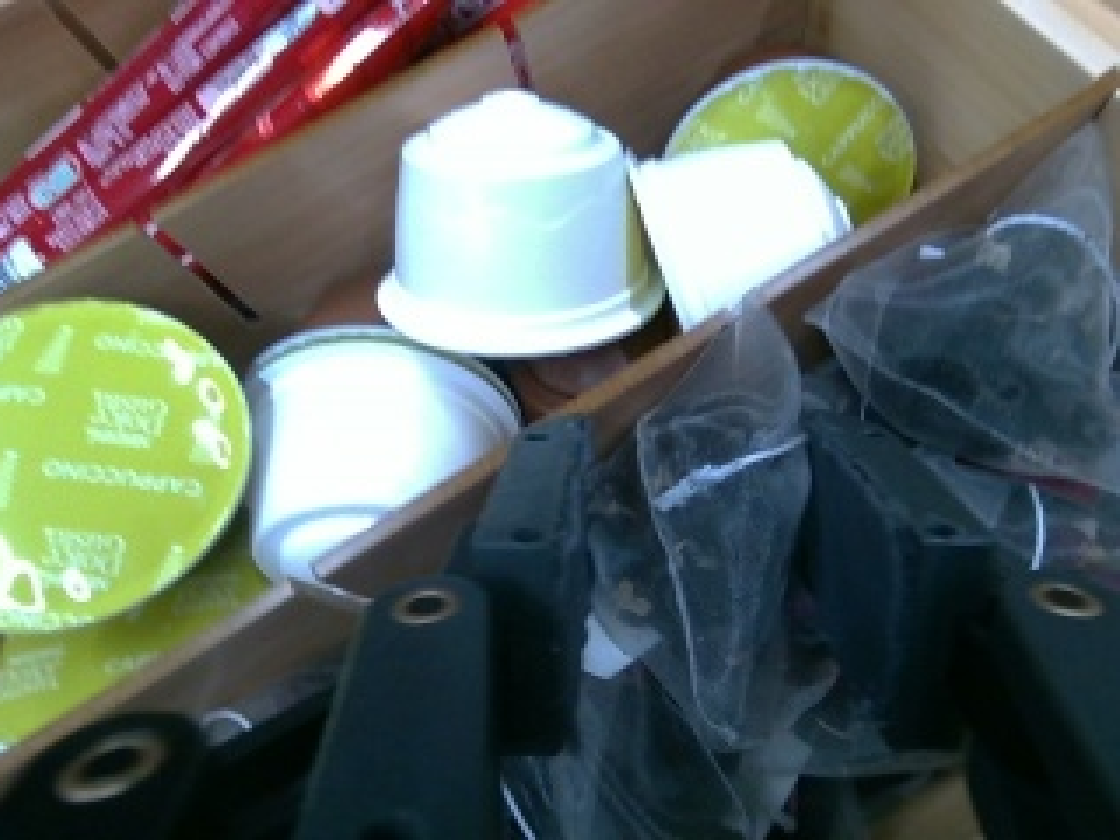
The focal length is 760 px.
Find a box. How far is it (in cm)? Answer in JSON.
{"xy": [1002, 71], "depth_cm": 12.8}
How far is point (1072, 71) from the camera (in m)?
0.12
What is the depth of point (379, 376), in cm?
12.7
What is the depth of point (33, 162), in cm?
15.9
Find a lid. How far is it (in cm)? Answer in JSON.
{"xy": [75, 428], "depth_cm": 11.5}
